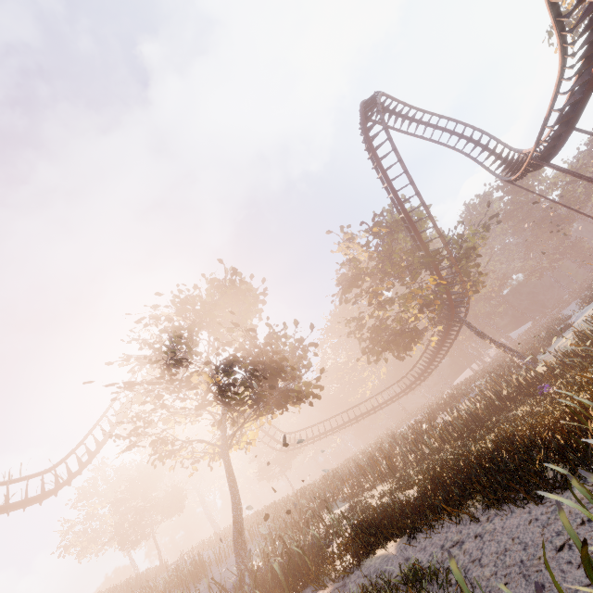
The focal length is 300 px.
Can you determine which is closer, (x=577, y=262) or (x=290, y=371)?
(x=290, y=371)

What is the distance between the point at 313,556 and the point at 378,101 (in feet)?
90.5

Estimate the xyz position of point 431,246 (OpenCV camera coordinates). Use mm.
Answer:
(34499, -12922, 75875)

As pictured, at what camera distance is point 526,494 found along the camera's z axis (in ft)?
17.5

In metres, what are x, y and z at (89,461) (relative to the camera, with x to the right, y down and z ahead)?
(-15.44, 12.33, 22.11)

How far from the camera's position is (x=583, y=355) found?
1541cm

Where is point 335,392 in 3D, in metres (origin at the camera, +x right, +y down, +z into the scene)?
(8.08, 19.69, 60.88)

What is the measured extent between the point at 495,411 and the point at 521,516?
13605mm

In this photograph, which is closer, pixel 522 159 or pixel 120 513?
pixel 522 159

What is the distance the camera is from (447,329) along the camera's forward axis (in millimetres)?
28844

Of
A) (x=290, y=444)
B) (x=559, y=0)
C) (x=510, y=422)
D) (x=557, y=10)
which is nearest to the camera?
(x=559, y=0)

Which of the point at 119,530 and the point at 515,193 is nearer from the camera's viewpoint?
the point at 119,530

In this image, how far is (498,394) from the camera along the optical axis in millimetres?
17031

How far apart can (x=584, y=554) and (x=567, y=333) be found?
123ft

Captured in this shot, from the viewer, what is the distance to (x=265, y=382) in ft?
49.2

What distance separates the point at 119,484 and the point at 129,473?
2.36 metres

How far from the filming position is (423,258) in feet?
73.6

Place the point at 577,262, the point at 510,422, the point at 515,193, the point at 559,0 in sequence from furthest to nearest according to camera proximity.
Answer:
the point at 577,262, the point at 515,193, the point at 510,422, the point at 559,0

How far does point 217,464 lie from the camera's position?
59.3 m

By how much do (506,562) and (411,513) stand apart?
4.63 m

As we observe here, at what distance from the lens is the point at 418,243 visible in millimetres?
23484

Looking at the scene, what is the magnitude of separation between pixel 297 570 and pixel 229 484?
20.4 feet

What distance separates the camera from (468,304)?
25578mm
